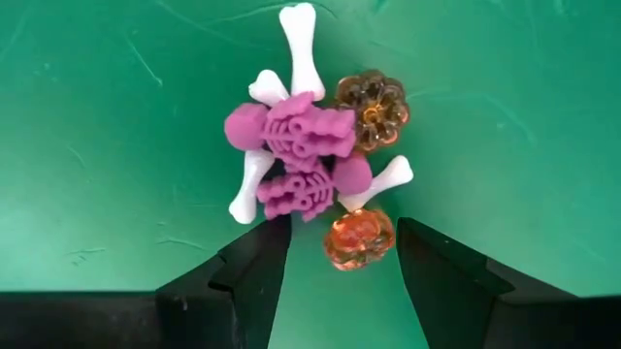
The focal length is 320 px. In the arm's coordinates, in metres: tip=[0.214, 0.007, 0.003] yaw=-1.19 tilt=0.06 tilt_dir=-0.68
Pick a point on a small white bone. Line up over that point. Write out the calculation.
Small white bone: pixel (395, 175)
Spot straight below the gripper: (346, 228)
Gap right in the picture ~ 0.015 m
Gap up in the picture ~ 0.021 m
Picture right, in the arm's axes = (cos(yaw), sin(yaw)) = (cos(-1.19), sin(-1.19)) = (0.372, -0.928)
Picture up, in the arm's axes = (-sin(yaw), cos(yaw)) = (0.928, 0.372)
Move = gap right * picture right + gap up * picture up = 0.015 * (0.372, -0.928) + 0.021 * (0.928, 0.372) = (0.025, -0.006) m
New position = tip + move = (0.214, 0.007) + (0.025, -0.006) = (0.239, 0.001) m
Length of the move = sqrt(0.025**2 + (-0.006)**2) = 0.026 m
Lined up before the move (within 0.02 m)? 0.026 >= 0.02, so no
